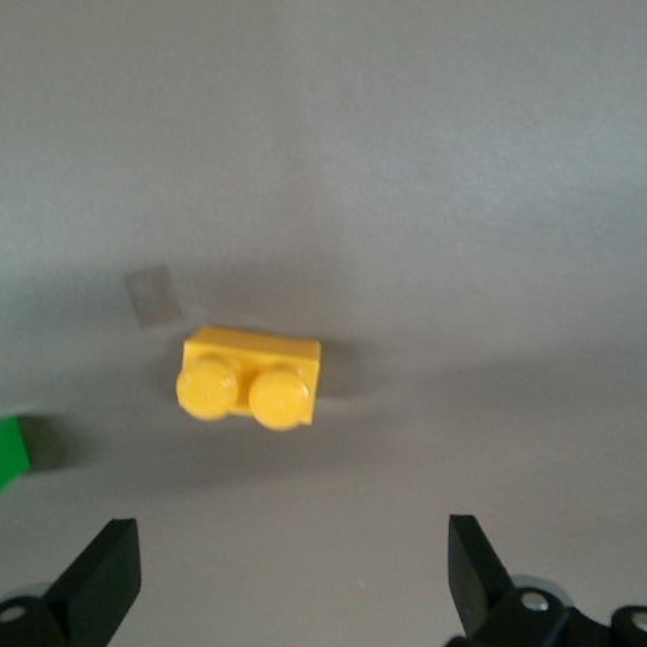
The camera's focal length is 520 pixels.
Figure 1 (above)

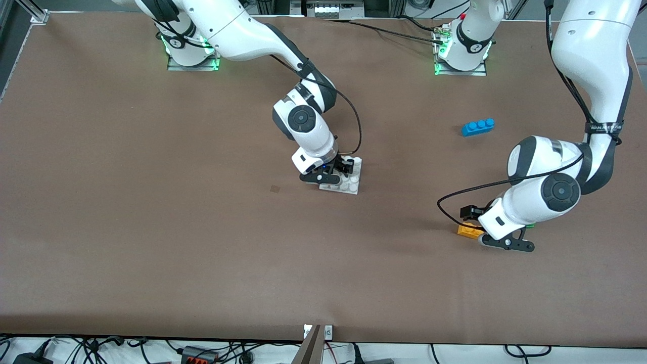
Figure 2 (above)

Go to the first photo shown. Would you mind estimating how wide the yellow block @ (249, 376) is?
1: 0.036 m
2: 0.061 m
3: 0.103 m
2: 0.061 m

